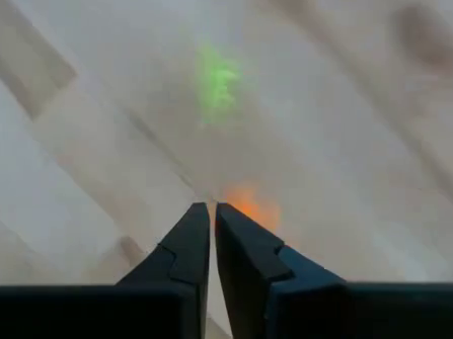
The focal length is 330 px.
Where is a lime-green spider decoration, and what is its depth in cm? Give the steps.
Pixel: (220, 73)
Endpoints: (219, 54), (219, 118)
Span in the image = 118 - 54 = 64 px
True span ≈ 2.7 cm
Distance = focal length × true span / span in the image = 330 × 2.7 / 64 = 13.9 cm
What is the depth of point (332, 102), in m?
0.139
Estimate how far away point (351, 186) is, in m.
0.147
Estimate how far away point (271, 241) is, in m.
0.076
